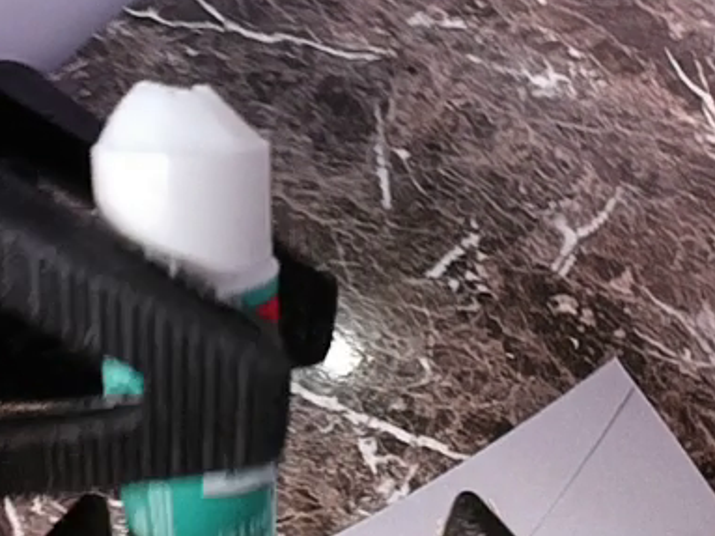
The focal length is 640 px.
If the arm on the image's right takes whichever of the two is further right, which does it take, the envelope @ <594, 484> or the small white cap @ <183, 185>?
The envelope
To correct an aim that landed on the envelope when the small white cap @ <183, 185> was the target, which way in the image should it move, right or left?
Left
